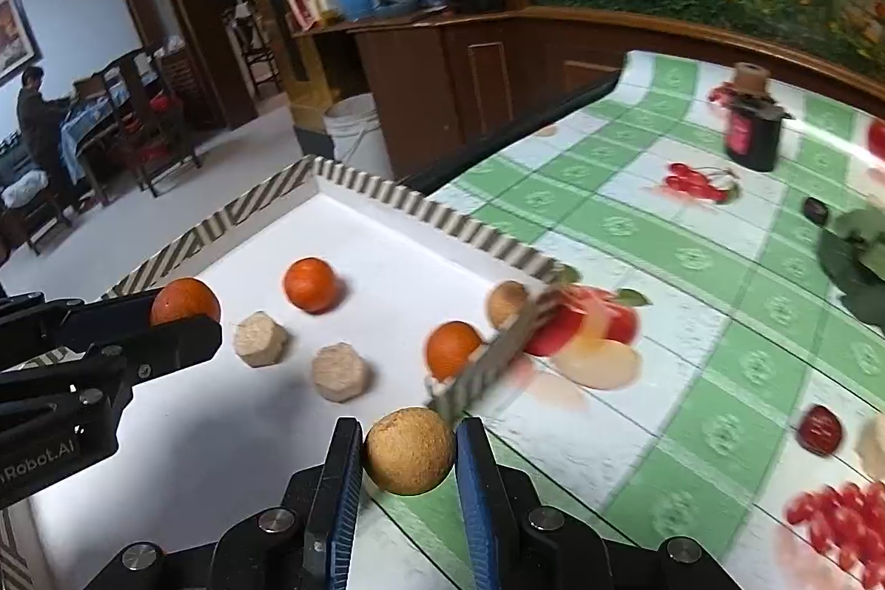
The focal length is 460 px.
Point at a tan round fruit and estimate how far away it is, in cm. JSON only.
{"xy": [411, 444], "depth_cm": 11.1}
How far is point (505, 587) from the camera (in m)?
0.066
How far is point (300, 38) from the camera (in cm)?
172.9
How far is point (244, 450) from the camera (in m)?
0.216
